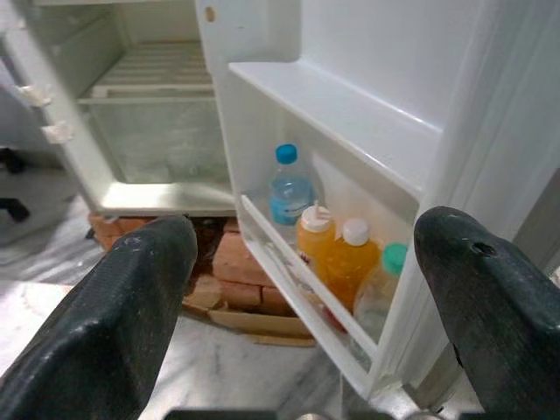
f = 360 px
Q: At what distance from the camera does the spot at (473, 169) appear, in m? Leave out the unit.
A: 0.195
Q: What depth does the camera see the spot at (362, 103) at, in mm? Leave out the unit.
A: 319
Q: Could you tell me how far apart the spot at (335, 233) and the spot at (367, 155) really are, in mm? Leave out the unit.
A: 186
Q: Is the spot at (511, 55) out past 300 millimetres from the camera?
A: No
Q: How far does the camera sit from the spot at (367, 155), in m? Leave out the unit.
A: 0.267
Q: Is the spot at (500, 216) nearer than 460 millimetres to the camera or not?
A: Yes
